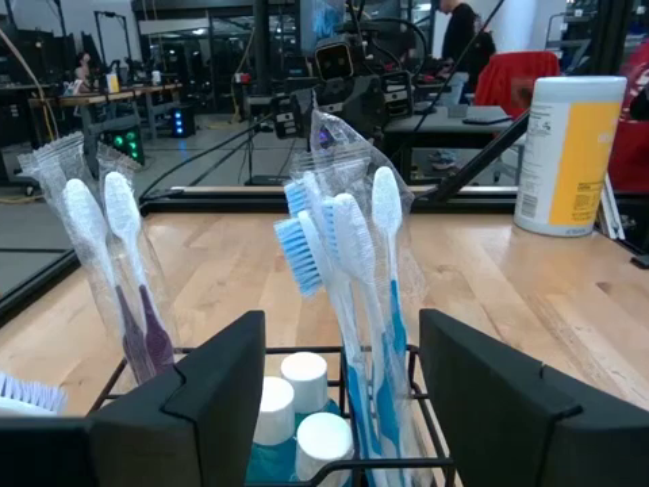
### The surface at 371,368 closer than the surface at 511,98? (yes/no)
yes

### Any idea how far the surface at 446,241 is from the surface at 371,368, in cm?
48.4 centimeters

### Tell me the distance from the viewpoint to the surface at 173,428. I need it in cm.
5.2 centimeters

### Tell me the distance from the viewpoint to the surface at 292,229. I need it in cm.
16.7 centimeters

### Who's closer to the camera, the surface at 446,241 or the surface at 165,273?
the surface at 165,273

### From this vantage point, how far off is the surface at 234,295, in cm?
48.5 centimeters

